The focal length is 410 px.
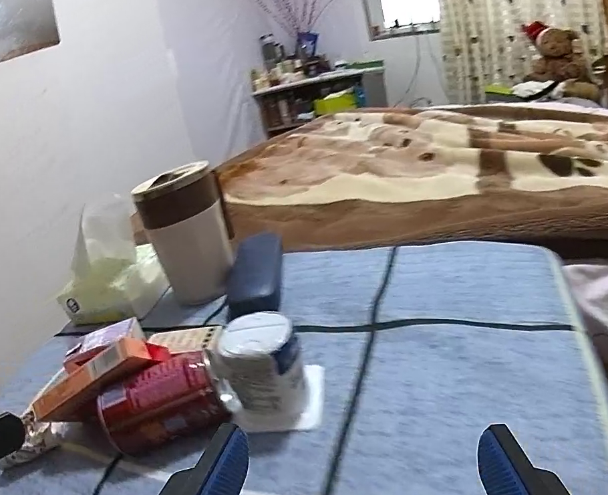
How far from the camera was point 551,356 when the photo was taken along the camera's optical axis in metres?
0.229

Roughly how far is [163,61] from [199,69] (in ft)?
0.883

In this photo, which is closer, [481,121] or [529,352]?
[529,352]

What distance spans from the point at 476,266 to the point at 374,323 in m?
0.119

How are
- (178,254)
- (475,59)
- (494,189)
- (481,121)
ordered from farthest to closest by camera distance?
(475,59) > (481,121) > (494,189) > (178,254)

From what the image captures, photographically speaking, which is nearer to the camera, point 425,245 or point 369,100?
point 425,245

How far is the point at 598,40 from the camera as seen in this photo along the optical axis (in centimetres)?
172.1

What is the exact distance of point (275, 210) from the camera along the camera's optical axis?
0.768m

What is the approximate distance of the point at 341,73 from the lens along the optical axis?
2281 millimetres

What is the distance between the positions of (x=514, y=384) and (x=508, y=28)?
2532 millimetres

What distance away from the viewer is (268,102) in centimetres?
248.8

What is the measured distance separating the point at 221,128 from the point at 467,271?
203.9 cm

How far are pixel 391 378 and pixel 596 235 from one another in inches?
13.84

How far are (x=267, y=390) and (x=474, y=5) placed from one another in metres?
2.587

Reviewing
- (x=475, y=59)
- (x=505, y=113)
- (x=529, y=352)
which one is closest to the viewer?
(x=529, y=352)

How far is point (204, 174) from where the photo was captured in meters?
0.393

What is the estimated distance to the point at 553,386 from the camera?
20.7 cm

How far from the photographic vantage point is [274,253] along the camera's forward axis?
0.431 metres

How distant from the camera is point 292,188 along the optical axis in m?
0.870

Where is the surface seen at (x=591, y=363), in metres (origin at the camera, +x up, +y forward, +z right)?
(-0.069, 0.215, 0.189)

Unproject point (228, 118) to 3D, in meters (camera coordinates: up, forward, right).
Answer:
(0.733, 2.226, -0.435)

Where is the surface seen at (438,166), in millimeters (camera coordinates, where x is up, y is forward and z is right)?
(177, 824, 275)
